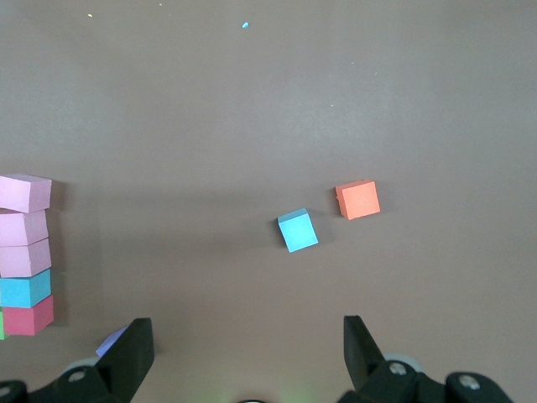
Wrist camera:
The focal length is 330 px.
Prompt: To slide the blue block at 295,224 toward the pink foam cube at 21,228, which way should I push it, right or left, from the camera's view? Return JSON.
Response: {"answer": "left"}

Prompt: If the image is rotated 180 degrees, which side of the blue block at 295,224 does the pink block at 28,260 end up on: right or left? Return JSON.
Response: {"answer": "right"}

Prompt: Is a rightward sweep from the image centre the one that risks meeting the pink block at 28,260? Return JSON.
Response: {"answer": "no"}

